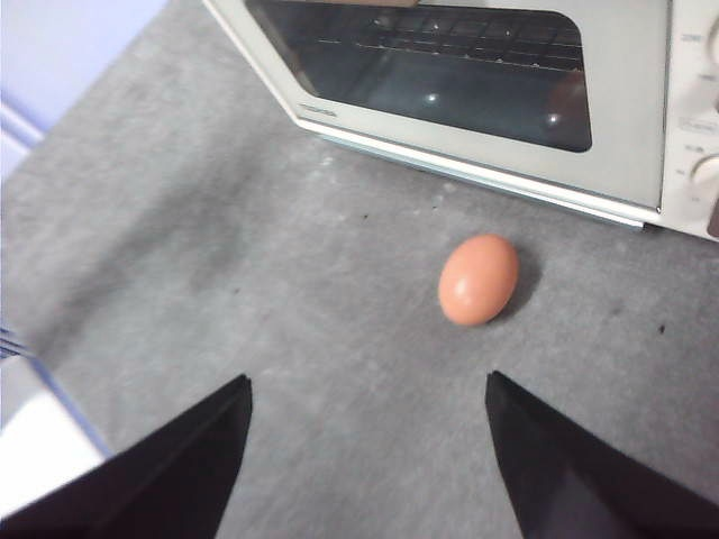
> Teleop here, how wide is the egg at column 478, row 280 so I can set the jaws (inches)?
Maybe 1.7 in.
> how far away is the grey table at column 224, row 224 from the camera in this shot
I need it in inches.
Looks like 18.2 in.
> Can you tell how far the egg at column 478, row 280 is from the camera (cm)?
I'd say 29.2 cm.
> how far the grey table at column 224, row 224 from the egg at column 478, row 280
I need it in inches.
I'd say 10.3 in.
